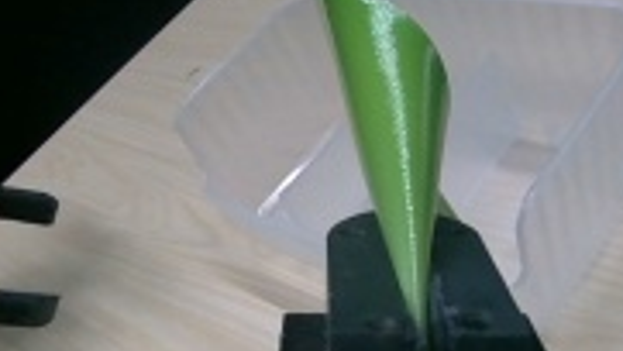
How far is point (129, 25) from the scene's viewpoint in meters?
1.446

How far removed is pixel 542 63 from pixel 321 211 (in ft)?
0.459

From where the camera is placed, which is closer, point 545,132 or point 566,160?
point 566,160

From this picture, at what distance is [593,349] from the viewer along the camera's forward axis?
31.9 cm

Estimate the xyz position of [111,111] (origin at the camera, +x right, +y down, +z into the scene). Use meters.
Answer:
(-0.180, -0.057, 0.687)

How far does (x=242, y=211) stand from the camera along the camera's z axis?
41.4cm

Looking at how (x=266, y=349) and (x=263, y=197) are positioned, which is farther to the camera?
(x=263, y=197)

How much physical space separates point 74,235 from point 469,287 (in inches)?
20.67

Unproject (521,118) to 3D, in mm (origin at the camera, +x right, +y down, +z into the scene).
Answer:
(118, -31, 420)

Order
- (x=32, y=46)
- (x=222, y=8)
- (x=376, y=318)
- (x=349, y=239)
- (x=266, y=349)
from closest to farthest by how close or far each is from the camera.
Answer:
(x=376, y=318), (x=349, y=239), (x=266, y=349), (x=222, y=8), (x=32, y=46)

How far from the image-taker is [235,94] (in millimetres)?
461

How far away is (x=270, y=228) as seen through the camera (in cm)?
40.3

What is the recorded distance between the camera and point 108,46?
55.88 inches

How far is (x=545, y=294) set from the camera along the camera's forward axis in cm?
31.8

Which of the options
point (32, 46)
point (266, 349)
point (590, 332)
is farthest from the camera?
point (32, 46)

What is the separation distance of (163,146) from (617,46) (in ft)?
1.208

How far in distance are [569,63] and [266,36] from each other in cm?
18.5

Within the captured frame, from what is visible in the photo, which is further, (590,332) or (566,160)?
(590,332)

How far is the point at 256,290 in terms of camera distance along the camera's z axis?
0.439 metres

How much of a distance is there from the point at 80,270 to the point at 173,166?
0.340ft

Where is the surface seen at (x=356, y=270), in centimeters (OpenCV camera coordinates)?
(0.6, 1.2, 9.1)

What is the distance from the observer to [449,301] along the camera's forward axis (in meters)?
0.081

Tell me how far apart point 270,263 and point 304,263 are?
0.025 m
